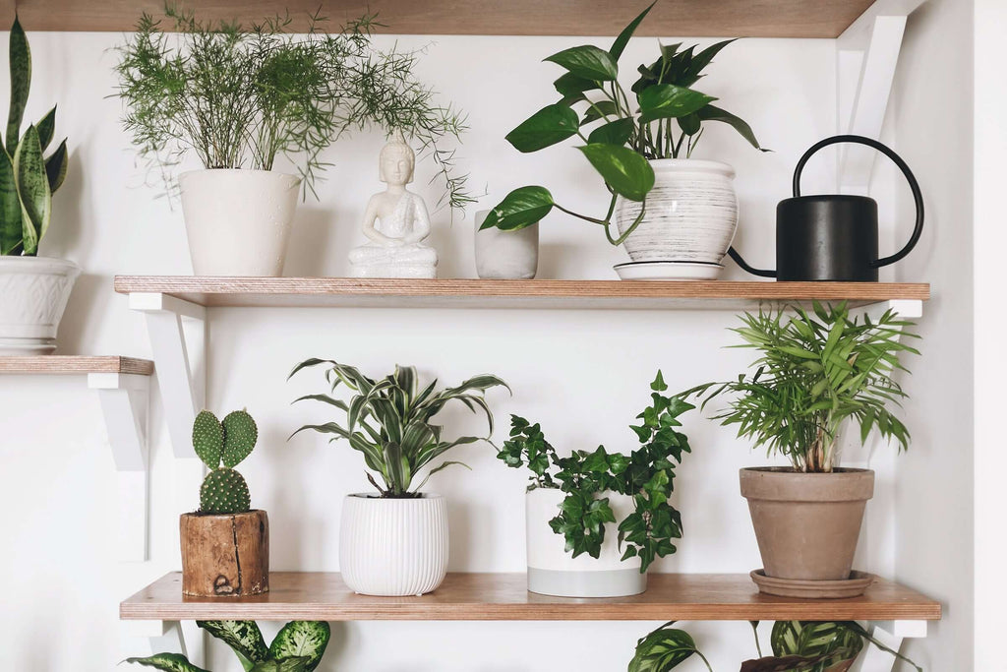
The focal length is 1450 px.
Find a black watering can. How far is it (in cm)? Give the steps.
Position in the image: (834, 227)
Edges: (755, 274), (915, 181)
Size in pixels = √((915 - 755)² + (274 - 181)²) = 185 px
Actual size ≈ 20.7 cm
Depth = focal length · actual size / size in pixels = 1450 · 20.7 / 185 = 162.2 cm
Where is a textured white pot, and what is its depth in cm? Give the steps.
Position in the image: (682, 213)
Edges: (626, 249), (733, 181)
Size in pixels = √((733 - 626)² + (249 - 181)²) = 127 px
Actual size ≈ 14.0 cm
Depth = focal length · actual size / size in pixels = 1450 · 14.0 / 127 = 159.8 cm
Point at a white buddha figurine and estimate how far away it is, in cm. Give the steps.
Position in the image: (394, 222)
Edges: (392, 277), (399, 131)
Size in pixels = √((399 - 392)² + (277 - 131)²) = 146 px
Actual size ≈ 16.6 cm
Depth = focal length · actual size / size in pixels = 1450 · 16.6 / 146 = 164.9 cm
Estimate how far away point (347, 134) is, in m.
1.80
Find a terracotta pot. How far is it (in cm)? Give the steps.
Position in the image: (806, 519)
Edges: (748, 506), (858, 532)
Size in pixels = √((858 - 748)² + (532 - 506)²) = 113 px
Actual size ≈ 12.5 cm
Depth = focal length · actual size / size in pixels = 1450 · 12.5 / 113 = 160.4 cm
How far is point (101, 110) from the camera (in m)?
1.79
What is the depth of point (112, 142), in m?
1.79
